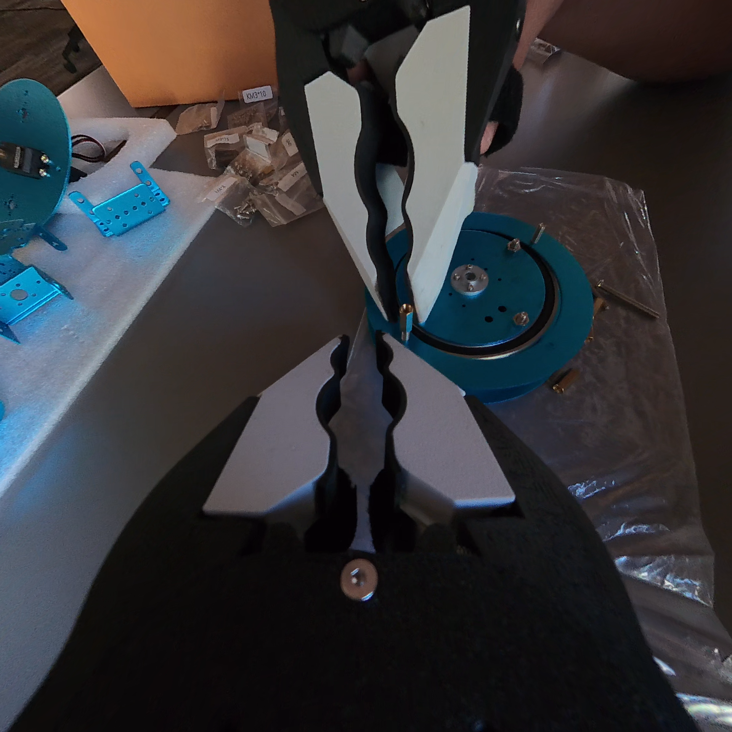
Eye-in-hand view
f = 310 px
Query: Estimate the distance from the camera to pixel [700, 637]. I need it in mm. Just the number.
Result: 119
Query: What's the z-distance of pixel [79, 198] from the camera (mm)? Just the number.
Result: 235
Query: Estimate the distance that separates pixel [572, 395] and pixel [618, 10]. I need it in mm. Just the number.
Result: 268
Query: Does pixel [618, 10] appear closer to the camera than pixel [667, 512] in this picture? Answer yes or no.
Result: no
Query: Tell me how far into the scene pixel [697, 129] sits, measured from the camera. I need it in mm. Just the number.
Result: 248
Query: Depth to pixel [159, 454], please. I need it in mm. Just the number.
Result: 169
Query: What depth does the camera see pixel [572, 395] at (mm)? Just the number.
Result: 164
Query: how far apart pixel [79, 198] and pixel [667, 512]
I need it in mm. Just the number.
Result: 416
